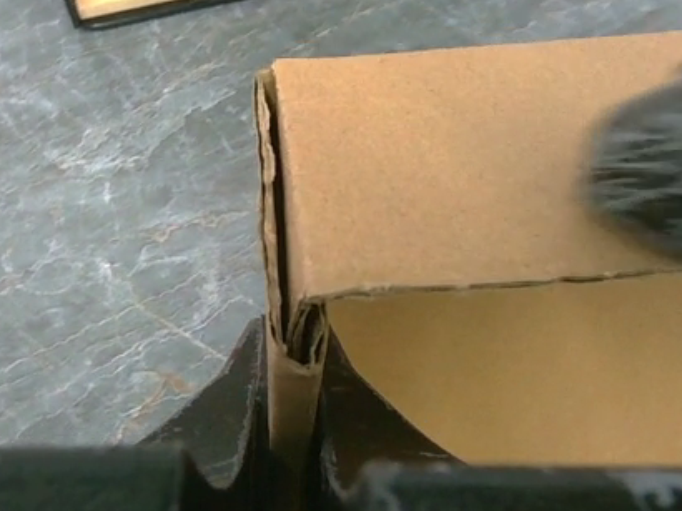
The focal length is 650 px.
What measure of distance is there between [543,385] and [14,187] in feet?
0.84

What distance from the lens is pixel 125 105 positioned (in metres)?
0.33

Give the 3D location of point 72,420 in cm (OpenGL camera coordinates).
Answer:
(-10.7, -6.6, -25.3)

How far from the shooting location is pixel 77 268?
11.25 inches

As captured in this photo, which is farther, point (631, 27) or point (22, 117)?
point (631, 27)

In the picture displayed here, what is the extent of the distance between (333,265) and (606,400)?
0.14 metres

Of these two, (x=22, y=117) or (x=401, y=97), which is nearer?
(x=401, y=97)

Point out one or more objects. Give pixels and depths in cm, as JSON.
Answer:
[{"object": "paper box", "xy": [474, 168], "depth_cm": 9.3}]

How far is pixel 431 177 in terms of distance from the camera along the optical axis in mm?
92

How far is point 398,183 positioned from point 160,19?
0.32 meters

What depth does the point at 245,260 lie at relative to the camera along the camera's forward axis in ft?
0.95

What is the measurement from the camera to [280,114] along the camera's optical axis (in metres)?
0.10

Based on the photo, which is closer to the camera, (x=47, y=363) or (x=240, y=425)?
(x=240, y=425)

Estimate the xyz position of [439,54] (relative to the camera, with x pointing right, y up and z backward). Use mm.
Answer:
(17, 36, -116)

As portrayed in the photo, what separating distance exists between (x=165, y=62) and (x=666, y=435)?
29.0 centimetres

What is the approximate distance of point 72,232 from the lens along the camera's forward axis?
0.29 m

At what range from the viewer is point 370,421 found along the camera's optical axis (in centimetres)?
8.7

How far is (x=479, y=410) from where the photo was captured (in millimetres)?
184
